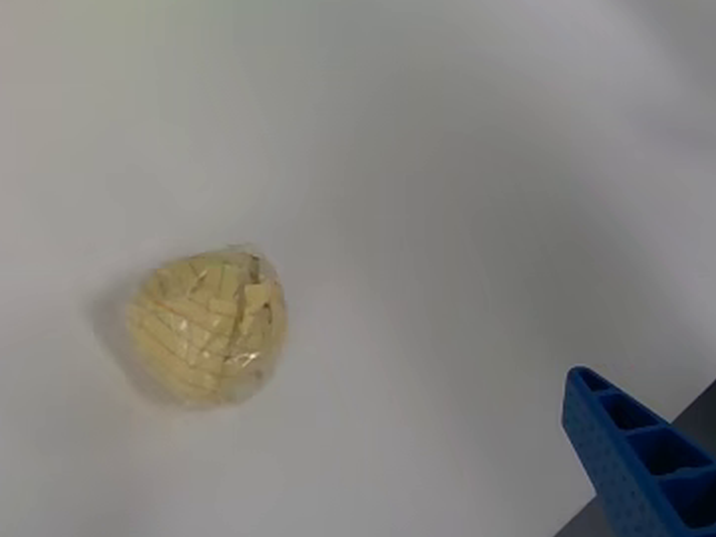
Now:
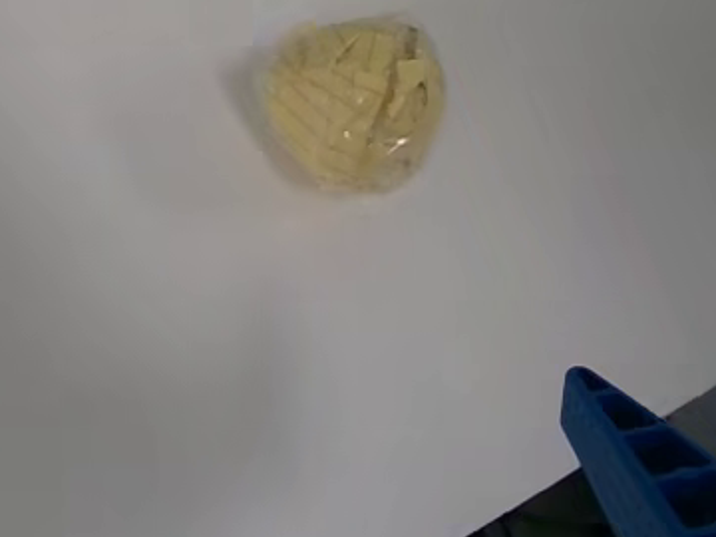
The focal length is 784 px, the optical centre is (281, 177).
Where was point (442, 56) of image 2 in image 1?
[280, 275]
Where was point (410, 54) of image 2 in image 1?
[255, 280]
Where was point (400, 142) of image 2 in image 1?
[252, 356]
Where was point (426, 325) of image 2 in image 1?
[289, 525]
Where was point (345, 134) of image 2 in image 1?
[204, 353]
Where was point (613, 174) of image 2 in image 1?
[434, 365]
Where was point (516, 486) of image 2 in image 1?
out of view
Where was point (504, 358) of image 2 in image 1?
out of view
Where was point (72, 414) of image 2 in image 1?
out of view
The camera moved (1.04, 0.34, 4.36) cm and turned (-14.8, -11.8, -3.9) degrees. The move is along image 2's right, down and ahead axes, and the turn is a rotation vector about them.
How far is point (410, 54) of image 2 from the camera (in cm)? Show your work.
Same point in image 1: (255, 280)
Lens distortion: small
With the camera's turn undone = (255, 280) rotated by (14.8, 11.8, 3.9) degrees = (419, 79)
Disparity in y = 79 - 54 = 25 px
Pixels from centre = 79 - 177 = -98 px
Depth = (focal length * move down - pixels from centre * move ahead) / disparity = (784 * 0.34 - (-98) * 4.36) / 25 = (266.56 - (-427.28)) / 25 = 693.84 / 25 = 27.8 cm
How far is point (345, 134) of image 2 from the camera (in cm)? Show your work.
Same point in image 1: (204, 353)
Lens distortion: small
With the camera's turn undone = (204, 353) rotated by (14.8, 11.8, 3.9) degrees = (362, 147)
Disparity in x = 362 - 345 = 17 px
Pixels from centre = 362 - 281 = 81 px
Depth = (focal length * move right - pixels from centre * move ahead) / disparity = (784 * 1.04 - 81 * 4.36) / 17 = (815.36 - 353.16) / 17 = 462.2 / 17 = 27.2 cm
